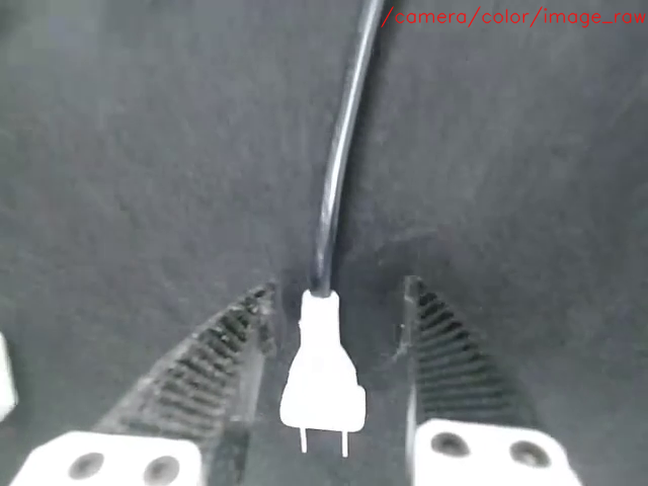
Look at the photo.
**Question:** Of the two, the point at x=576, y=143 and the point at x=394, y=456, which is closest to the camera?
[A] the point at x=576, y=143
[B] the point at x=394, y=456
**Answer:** A

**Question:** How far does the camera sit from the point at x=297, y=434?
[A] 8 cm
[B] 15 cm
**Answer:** B

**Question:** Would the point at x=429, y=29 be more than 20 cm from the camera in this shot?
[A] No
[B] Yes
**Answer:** A

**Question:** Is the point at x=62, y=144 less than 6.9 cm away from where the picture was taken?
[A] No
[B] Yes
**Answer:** A

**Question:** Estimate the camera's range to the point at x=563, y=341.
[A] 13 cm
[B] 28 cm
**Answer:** A

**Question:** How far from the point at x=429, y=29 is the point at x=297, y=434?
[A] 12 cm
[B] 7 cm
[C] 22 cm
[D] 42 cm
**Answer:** A

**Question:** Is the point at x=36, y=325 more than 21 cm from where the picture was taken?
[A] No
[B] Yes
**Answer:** A

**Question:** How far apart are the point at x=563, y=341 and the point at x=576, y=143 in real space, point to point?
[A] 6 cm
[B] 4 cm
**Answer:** A

